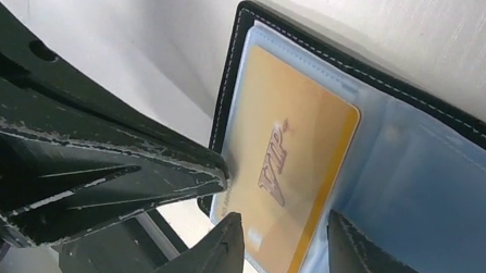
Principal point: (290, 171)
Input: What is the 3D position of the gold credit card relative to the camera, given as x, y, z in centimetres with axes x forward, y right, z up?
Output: (15.4, 0.1, 1.5)
